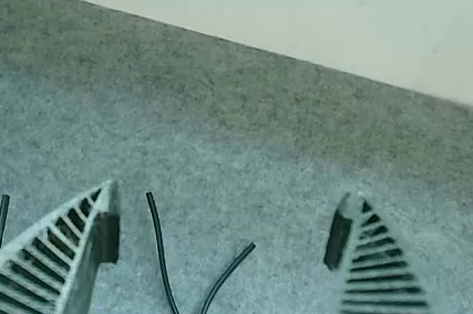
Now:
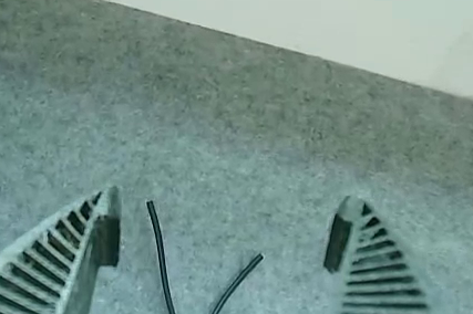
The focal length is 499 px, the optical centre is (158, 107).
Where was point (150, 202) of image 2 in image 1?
[149, 194]
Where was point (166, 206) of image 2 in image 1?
[164, 197]
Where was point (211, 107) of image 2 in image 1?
[206, 106]
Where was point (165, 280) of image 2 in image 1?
[163, 267]
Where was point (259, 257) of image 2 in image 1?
[252, 245]
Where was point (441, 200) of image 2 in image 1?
[423, 194]
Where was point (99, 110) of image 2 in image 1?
[100, 108]
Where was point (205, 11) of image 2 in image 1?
[201, 17]
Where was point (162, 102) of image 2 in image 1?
[160, 101]
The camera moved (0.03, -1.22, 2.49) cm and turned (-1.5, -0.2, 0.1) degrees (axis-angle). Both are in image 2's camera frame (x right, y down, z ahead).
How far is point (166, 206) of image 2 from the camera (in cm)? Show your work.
In image 1: (164, 197)
Lens distortion: small
With the camera's turn undone = (164, 197) rotated by (1.5, 0.2, -0.1) degrees = (166, 184)
Disparity in y = 184 − 206 = -22 px
Pixels from centre = 184 − 107 = 77 px
Depth = (focal length × move down − pixels from centre × move ahead) ÷ disparity = (499 × (-1.22) − 77 × 2.49) ÷ (-22) = (-608.78 − 191.73) ÷ (-22) = -800.51 ÷ (-22) = 36.4 cm
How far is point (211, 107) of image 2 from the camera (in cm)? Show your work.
In image 1: (206, 106)
Lens distortion: small
With the camera's turn undone = (206, 106) rotated by (1.5, 0.2, -0.1) degrees = (208, 93)
Disparity in y = 93 − 107 = -14 px
Pixels from centre = 93 − 107 = -14 px
Depth = (focal length × move down − pixels from centre × move ahead) ÷ disparity = (499 × (-1.22) − (-14) × 2.49) ÷ (-14) = (-608.78 − (-34.86)) ÷ (-14) = -573.92 ÷ (-14) = 41.0 cm
